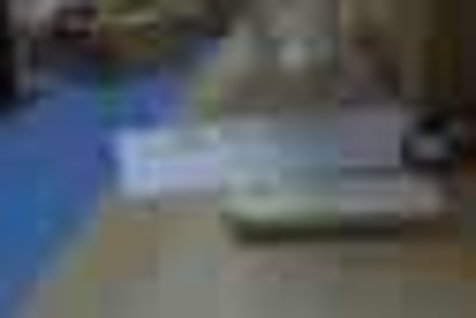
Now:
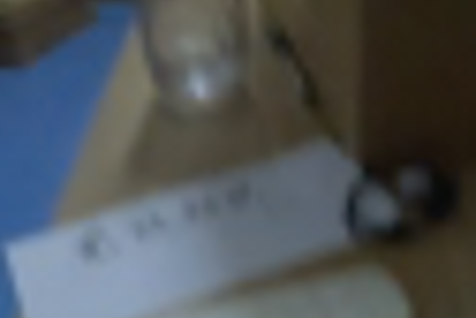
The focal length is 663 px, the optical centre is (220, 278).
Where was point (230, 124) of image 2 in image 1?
[315, 87]
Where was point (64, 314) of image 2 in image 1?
[157, 177]
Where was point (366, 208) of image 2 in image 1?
[418, 144]
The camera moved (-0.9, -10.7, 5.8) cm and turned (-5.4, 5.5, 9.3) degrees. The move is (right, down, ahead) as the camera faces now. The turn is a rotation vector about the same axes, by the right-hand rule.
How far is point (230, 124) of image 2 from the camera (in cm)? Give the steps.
In image 1: (315, 87)
Lens distortion: too large to triangulate
Estimated depth ≈ 46.1 cm
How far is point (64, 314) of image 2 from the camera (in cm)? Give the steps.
In image 1: (157, 177)
Lens distortion: small
Corrected for the turn = (157, 177) rotated by (5.4, -5.5, -9.3) degrees = (69, 127)
Shift in y = 127 - 314 = -187 px
Pixels from centre = 127 - 278 = -151 px
Depth = (focal length · move down - pixels from centre · move ahead) / shift = (663 · (-10.7) - (-151) · 5.8) / (-187) = (-7094.1 - (-875.8)) / (-187) = -6218.3 / (-187) = 33.3 cm
